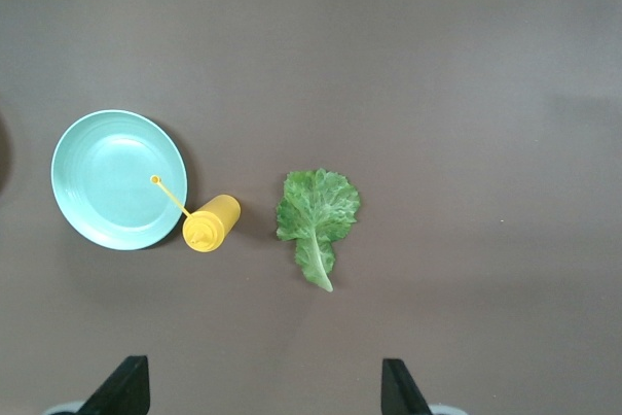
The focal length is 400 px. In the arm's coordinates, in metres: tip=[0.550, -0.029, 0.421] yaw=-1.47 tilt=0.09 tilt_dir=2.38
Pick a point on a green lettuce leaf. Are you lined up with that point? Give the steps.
Green lettuce leaf: pixel (319, 205)
Where the gripper would land: (304, 216)
Offset right in the image ≈ 0.022 m
Offset up in the image ≈ 0.015 m
Image right, in the arm's axes = (cos(yaw), sin(yaw)) = (cos(-1.47), sin(-1.47)) = (0.101, -0.995)
Image up, in the arm's axes = (-sin(yaw), cos(yaw)) = (0.995, 0.101)
Move = offset right * image right + offset up * image up = 0.022 * (0.101, -0.995) + 0.015 * (0.995, 0.101) = (0.017, -0.020) m
Goal = tip + move = (0.550, -0.029) + (0.017, -0.020) = (0.567, -0.049) m
Distance to move = sqrt(0.017^2 + (-0.020)^2) = 0.026 m
Lined up (within 0.02 m)? 0.026 >= 0.02, so no
